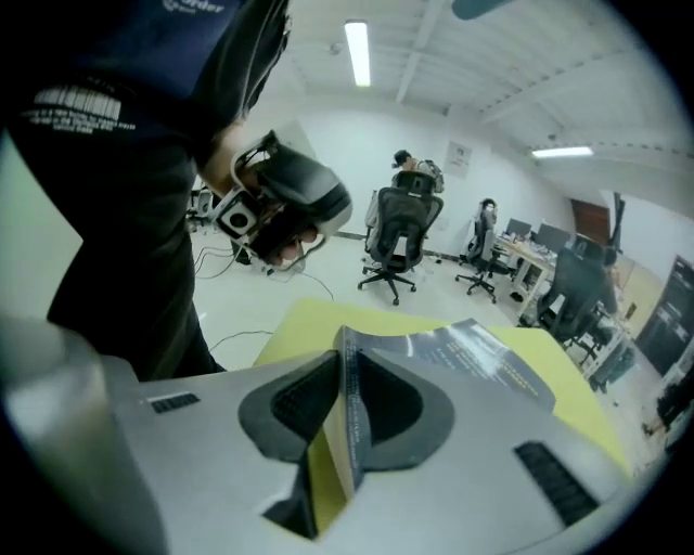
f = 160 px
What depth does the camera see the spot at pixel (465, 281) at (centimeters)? 224.8
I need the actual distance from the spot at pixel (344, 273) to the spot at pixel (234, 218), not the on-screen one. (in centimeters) 188.0
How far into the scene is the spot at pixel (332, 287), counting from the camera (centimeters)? 172.4
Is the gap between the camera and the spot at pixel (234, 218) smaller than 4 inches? Nope.
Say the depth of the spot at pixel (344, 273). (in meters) 2.019
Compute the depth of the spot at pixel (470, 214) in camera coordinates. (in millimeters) 2618
